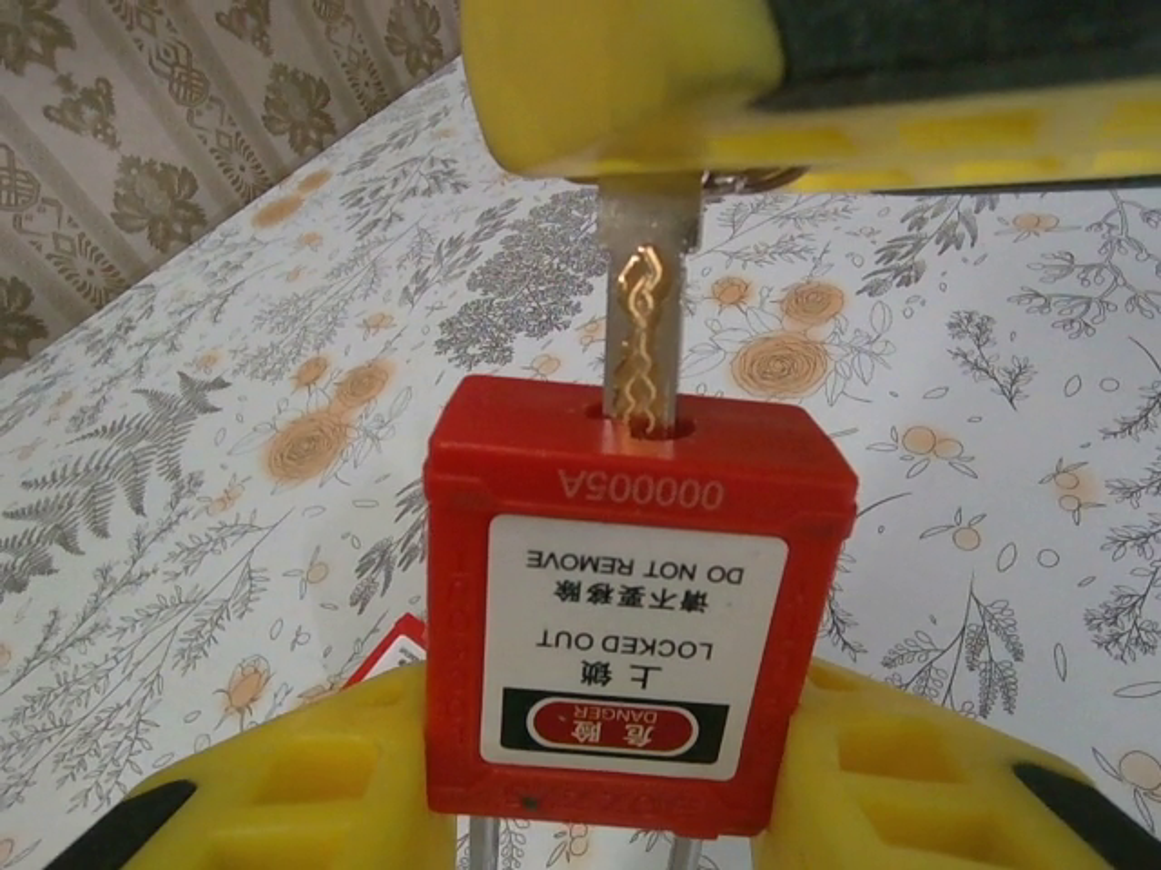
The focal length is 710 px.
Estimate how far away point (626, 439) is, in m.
0.064
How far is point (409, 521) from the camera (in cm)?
28.9
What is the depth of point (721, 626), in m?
0.066
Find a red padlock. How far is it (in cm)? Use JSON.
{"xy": [626, 597], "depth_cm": 6.5}
